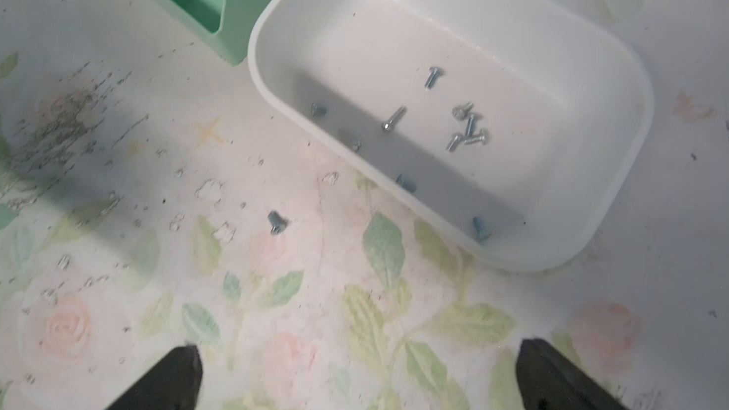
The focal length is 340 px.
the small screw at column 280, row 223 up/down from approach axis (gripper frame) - 73 millimetres down.
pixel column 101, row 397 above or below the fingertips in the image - Below.
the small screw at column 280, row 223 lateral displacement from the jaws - 55 millimetres to the left.
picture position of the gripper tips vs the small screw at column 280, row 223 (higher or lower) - Lower.
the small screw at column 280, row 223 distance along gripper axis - 157 millimetres.
